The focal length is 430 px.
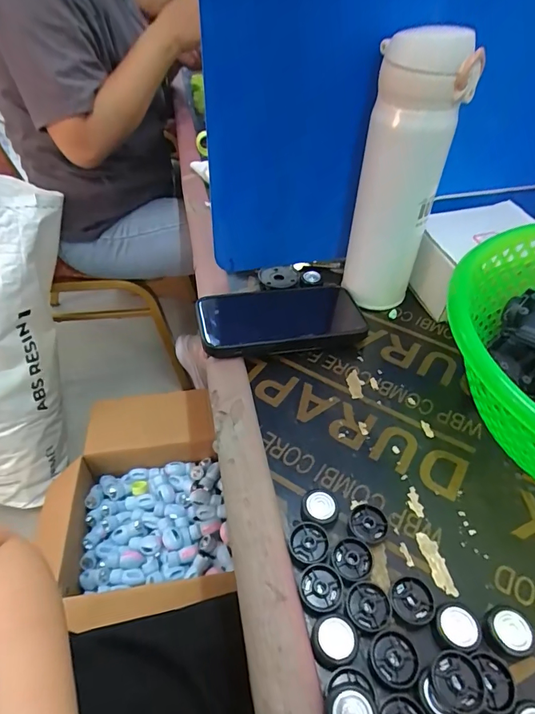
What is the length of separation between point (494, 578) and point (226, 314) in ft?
0.920

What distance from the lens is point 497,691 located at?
0.682 feet

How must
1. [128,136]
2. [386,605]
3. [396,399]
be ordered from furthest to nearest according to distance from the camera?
[128,136]
[396,399]
[386,605]

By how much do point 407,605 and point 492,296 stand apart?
0.805 ft

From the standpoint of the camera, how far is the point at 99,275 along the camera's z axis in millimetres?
948

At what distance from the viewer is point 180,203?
94.0 centimetres

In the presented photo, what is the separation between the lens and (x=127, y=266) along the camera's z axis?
0.921 meters

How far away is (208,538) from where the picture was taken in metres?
0.859

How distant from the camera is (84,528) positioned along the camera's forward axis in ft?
2.916

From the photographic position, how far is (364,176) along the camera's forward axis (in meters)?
0.365

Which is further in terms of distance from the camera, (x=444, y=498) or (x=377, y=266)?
(x=377, y=266)

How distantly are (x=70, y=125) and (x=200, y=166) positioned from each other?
21.0 centimetres

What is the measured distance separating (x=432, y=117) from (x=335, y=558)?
0.307 metres

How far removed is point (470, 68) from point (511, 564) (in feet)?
1.036

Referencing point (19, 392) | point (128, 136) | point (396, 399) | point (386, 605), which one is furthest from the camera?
point (19, 392)

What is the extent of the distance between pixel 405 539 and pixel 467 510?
0.050 meters

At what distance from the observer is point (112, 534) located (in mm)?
869

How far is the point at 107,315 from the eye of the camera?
105.8cm

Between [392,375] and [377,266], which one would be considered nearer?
[392,375]

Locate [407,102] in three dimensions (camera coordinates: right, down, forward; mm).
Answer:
(101, -184, 309)

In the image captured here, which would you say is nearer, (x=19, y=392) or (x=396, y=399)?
(x=396, y=399)

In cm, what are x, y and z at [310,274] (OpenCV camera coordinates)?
(4.5, -8.7, 44.8)

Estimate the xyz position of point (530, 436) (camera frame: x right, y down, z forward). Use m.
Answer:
(0.152, 0.046, 0.247)
